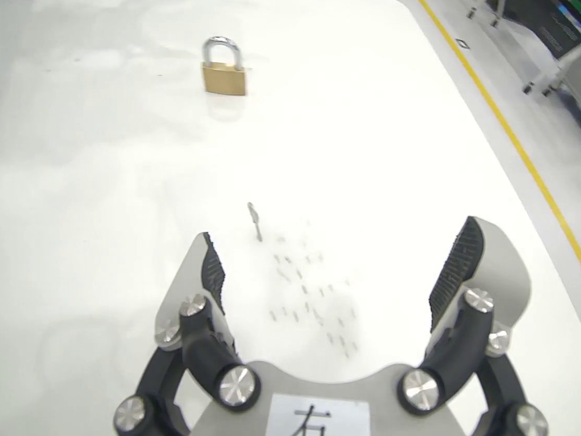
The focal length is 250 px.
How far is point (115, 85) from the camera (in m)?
0.26
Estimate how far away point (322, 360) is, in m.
0.20
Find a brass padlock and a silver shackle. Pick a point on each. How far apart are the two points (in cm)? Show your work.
Brass padlock: pixel (225, 79), depth: about 27.2 cm
Silver shackle: pixel (216, 41), depth: about 25.5 cm
Gap in the image plane: about 3.3 cm
Depth gap = 27.2 - 25.5 = 1.7 cm
Distance = sqrt(gap in the image plane^2 + depth gap^2) = sqrt(3.3^2 + 1.7^2) = 3.7 cm
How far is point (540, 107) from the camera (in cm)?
194.1
